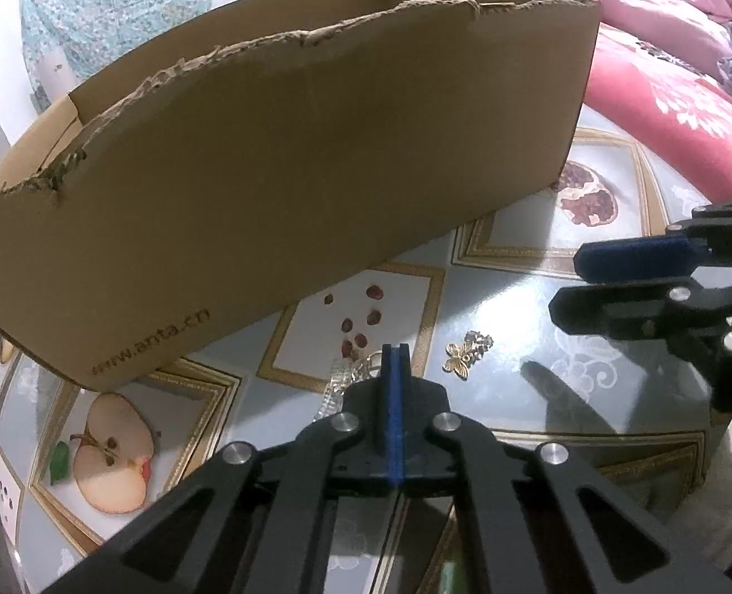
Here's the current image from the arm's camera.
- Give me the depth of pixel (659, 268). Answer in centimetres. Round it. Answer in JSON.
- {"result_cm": 10}
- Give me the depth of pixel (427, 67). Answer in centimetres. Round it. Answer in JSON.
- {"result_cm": 9}
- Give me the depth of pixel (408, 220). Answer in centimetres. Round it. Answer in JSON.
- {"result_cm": 14}
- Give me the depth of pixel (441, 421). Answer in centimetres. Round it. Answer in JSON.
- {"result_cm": 8}
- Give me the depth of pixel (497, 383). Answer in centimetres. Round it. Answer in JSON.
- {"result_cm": 12}
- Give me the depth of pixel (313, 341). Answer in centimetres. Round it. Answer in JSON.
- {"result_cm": 14}
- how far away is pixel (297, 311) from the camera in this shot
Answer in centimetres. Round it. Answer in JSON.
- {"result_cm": 15}
